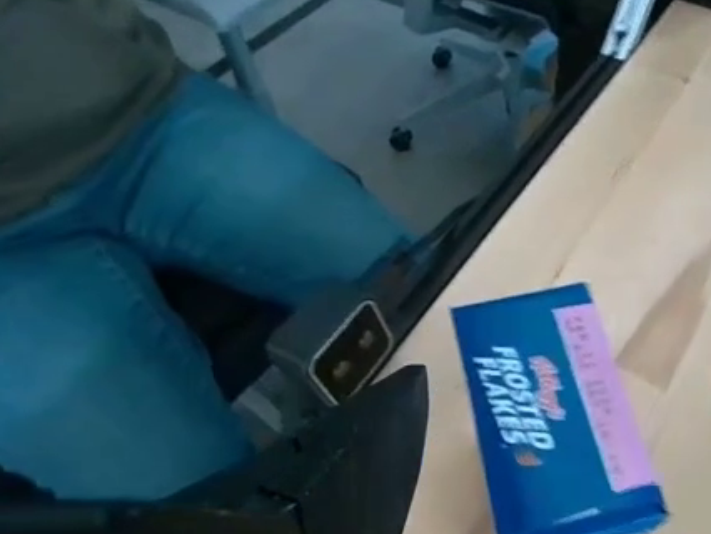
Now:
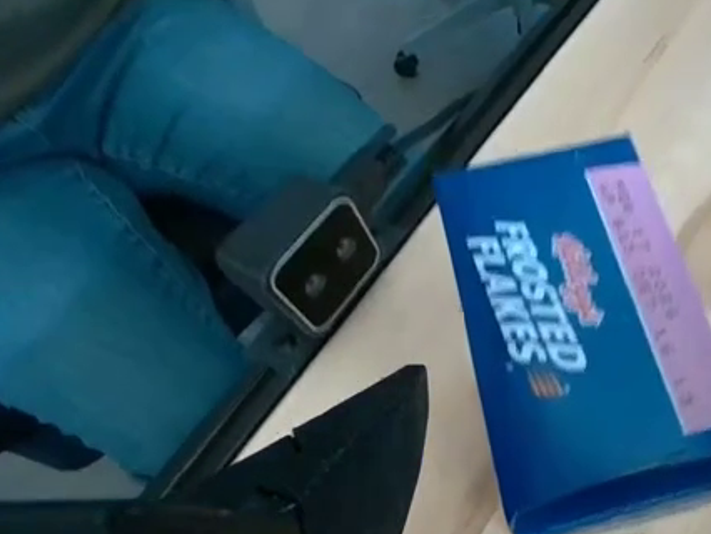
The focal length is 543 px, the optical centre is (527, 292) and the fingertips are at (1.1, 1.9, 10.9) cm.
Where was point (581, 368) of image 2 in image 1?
[550, 448]
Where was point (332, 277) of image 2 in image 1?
[355, 363]
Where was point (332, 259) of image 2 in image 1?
[356, 348]
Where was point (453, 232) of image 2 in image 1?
[464, 353]
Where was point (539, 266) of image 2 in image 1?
[523, 378]
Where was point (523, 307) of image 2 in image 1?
[511, 406]
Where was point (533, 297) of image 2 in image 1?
[518, 400]
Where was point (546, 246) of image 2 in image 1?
[527, 364]
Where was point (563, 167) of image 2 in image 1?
[538, 306]
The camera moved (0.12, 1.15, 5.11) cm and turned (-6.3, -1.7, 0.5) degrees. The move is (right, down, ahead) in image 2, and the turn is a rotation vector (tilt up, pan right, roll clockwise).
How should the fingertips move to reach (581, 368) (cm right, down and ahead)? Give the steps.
Match in image 1: (550, 448)
Lens distortion: small
With the camera's turn undone = (550, 448) rotated by (6.3, 1.7, -0.5) degrees = (566, 385)
Disparity in y = 385 - 368 = 17 px
Pixels from centre = 385 - 292 = 93 px
Depth = (focal length × move down - pixels from centre × move ahead) / disparity = (543 × 1.15 - 93 × 5.11) / 17 = (624.45 - 475.23) / 17 = 149.22 / 17 = 8.8 cm
Right of the camera = (x - centre x) × depth / focal length = (581 - 527) × 8.8 / 543 = 0.9 cm
Down from the camera = (y - centre y) × depth / focal length = (368 - 292) × 8.8 / 543 = 1.2 cm
Offset = (right, down, depth) - fingertips = (0.9, 1.2, 8.8) - (1.1, 1.9, 10.9) = (-0.2, -0.7, -2.1) cm
Between the fingers? maybe
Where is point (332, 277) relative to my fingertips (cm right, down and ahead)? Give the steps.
Match in image 1: (355, 363)
Lens distortion: small
With the camera's turn undone = (355, 363) rotated by (6.3, 1.7, -0.5) degrees = (374, 304)
Disparity in x = 374 - 332 = 42 px
Pixels from centre = 374 - 527 = -153 px
Depth = (focal length × move right - pixels from centre × move ahead) / disparity = (543 × 0.12 - (-153) × 5.11) / 42 = (65.16 - (-781.83)) / 42 = 846.99 / 42 = 20.2 cm
Right of the camera = (x - centre x) × depth / focal length = (332 - 527) × 20.2 / 543 = -7.3 cm
Down from the camera = (y - centre y) × depth / focal length = (277 - 292) × 20.2 / 543 = -0.6 cm
Offset = (right, down, depth) - fingertips = (-7.3, -0.6, 20.2) - (1.1, 1.9, 10.9) = (-8.4, -2.5, 9.3) cm
Between the fingers? no
